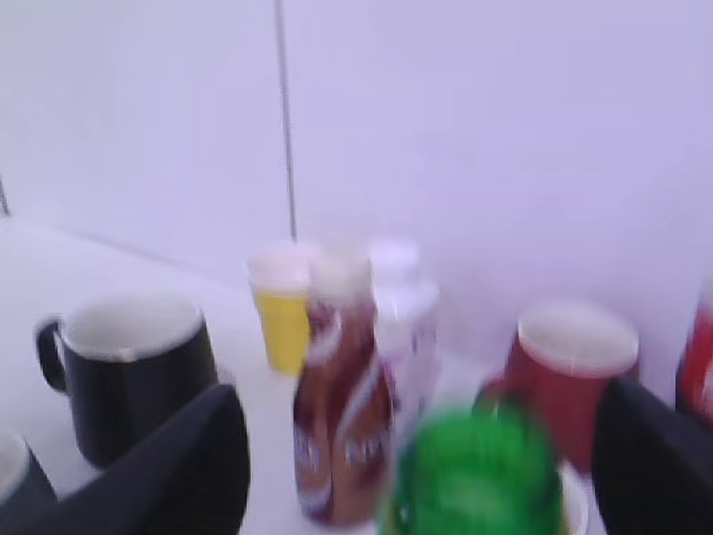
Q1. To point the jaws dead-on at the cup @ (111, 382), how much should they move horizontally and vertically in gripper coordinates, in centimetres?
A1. 17.2 cm to the left; 12.4 cm down.

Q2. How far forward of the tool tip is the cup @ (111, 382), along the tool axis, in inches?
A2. Approximately 8.8 in.

